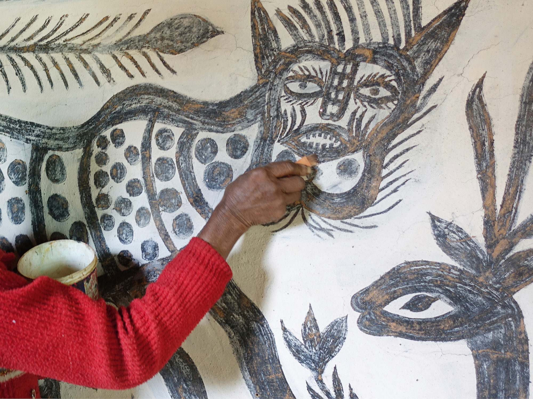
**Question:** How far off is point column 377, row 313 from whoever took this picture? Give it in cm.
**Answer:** 49.0 cm

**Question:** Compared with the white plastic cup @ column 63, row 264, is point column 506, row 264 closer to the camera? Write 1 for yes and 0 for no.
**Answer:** 1

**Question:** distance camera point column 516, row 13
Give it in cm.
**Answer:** 44.7 cm

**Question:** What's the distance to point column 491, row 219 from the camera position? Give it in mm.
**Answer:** 456 mm

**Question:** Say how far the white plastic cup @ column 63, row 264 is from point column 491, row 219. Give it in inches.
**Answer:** 20.9 in

